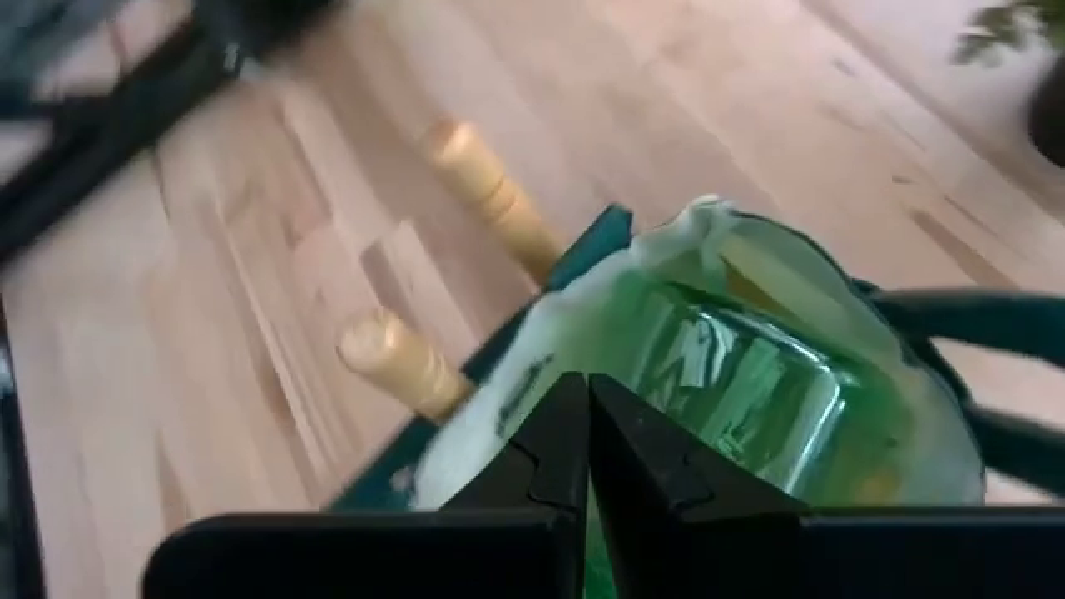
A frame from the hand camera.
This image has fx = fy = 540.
<question>3.9cm wide hole, the light wooden handle @ (386, 351) pass or not
True or false?</question>
<answer>true</answer>
